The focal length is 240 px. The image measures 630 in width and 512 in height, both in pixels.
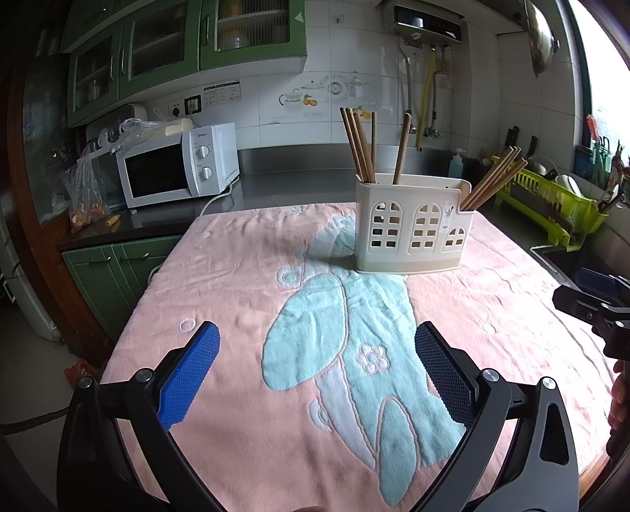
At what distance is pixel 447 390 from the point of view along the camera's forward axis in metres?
0.07

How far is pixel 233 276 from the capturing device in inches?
14.66

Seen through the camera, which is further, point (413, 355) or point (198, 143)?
point (198, 143)

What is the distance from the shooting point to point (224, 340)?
26.7 centimetres

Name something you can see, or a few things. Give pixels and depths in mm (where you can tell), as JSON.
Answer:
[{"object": "holder", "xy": [412, 232], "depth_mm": 334}, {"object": "window", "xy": [606, 79]}]

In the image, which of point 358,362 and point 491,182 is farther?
point 491,182

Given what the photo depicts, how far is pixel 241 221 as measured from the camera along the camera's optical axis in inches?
21.91

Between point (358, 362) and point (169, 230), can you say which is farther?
point (169, 230)

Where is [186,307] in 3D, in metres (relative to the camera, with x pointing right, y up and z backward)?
(-0.189, -0.076, -0.310)

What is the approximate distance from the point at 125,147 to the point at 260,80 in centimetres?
64.2

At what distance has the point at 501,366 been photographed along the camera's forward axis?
8.15 inches

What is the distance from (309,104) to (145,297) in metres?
1.01

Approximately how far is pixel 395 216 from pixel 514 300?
24.9cm

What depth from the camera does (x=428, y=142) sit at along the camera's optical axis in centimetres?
106.7

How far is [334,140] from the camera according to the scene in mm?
1055

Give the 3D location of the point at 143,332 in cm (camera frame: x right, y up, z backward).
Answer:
(-24.2, -10.8, -26.2)

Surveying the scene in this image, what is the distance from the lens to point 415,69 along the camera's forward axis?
86.3cm

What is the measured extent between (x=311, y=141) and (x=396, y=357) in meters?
1.03
